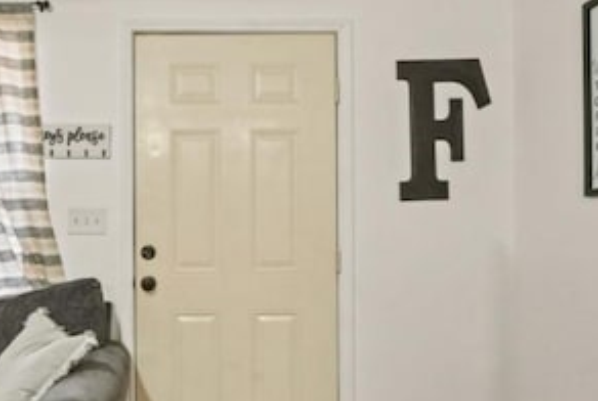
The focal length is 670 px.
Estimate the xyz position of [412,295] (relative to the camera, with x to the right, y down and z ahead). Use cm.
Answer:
(50, 43, 302)

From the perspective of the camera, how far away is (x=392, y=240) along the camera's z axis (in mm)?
3034

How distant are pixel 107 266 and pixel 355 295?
1097 millimetres

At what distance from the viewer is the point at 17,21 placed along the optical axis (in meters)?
2.88

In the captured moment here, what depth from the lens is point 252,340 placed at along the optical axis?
116 inches

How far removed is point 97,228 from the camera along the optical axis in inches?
113

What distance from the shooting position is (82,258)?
113 inches

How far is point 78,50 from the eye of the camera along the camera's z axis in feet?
9.66

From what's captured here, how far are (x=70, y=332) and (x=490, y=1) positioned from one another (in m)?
2.30

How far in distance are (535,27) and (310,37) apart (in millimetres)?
922

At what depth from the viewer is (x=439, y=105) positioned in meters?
3.10

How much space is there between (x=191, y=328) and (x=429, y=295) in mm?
1064

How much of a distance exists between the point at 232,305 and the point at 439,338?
3.05 ft

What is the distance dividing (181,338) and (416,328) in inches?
41.2

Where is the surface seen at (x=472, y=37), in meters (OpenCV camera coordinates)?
(0.75, -0.70, 3.15)

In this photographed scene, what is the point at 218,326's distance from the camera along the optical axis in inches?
116

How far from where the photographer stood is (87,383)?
2026 mm

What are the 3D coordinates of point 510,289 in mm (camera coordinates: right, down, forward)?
(918, 400, 3033)
